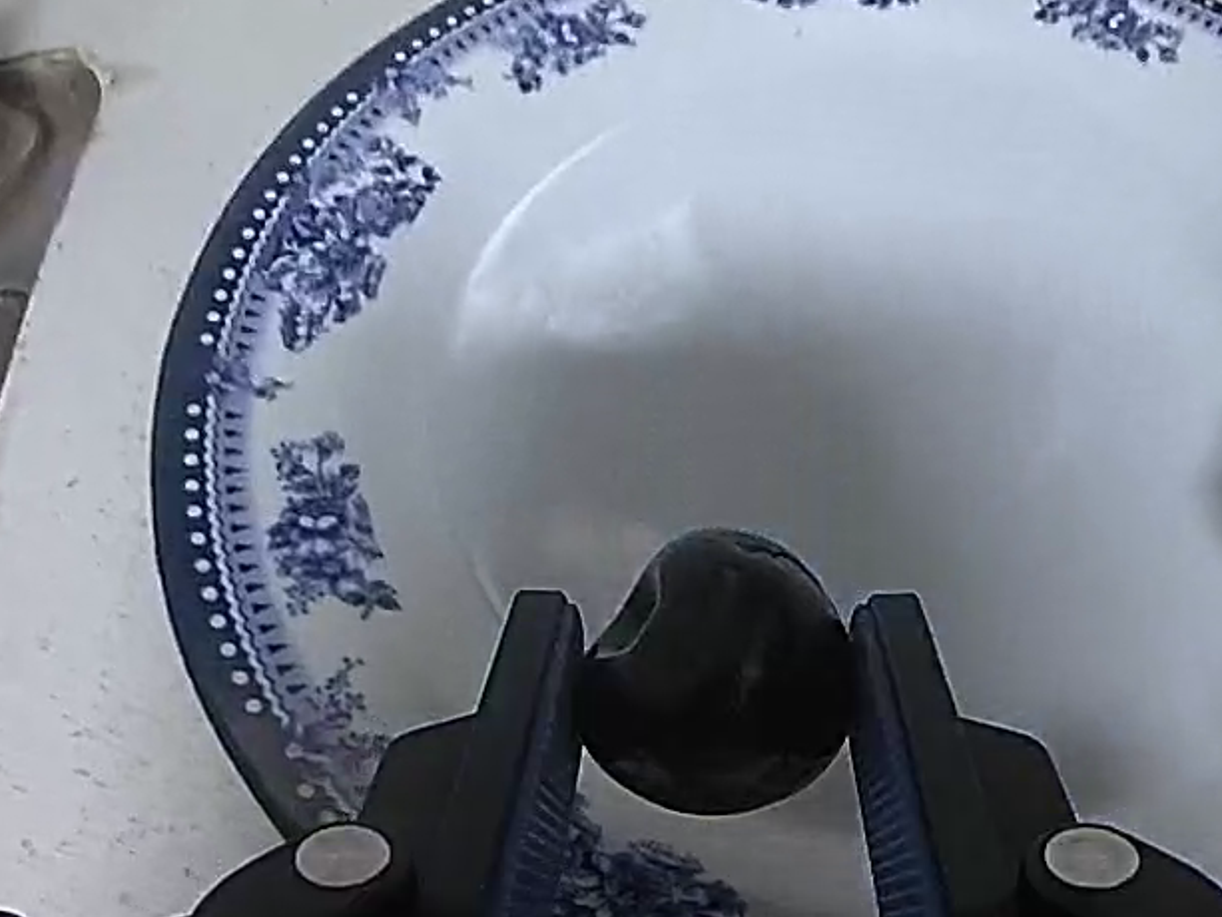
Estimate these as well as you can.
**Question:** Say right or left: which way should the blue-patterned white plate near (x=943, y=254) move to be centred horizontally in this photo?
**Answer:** Left.

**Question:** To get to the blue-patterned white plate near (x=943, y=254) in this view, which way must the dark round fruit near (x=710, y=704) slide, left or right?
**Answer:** Right.

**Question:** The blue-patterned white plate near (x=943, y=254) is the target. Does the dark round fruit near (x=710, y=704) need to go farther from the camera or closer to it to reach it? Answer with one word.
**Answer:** Farther.

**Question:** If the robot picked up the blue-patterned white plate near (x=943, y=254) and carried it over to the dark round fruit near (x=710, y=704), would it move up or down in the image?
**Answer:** Down.

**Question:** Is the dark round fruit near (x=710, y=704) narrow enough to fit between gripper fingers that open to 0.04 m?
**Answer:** Yes.

